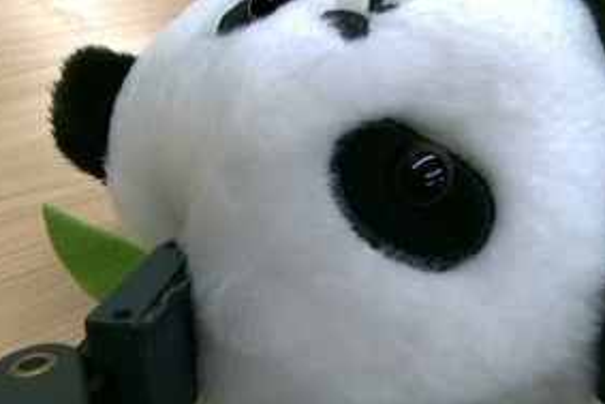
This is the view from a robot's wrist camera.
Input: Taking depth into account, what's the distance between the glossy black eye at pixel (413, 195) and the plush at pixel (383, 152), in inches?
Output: 0.3 in
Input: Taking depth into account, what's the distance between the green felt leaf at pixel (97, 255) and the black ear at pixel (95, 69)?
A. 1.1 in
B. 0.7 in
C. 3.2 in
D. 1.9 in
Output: D.
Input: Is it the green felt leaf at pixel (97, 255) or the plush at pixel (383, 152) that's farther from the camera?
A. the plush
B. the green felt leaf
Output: B.
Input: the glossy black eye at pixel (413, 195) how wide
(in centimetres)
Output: 1.8 cm
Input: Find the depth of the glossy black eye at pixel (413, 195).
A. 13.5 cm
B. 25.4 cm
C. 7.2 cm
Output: C.
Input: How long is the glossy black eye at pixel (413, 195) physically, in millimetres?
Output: 27 mm
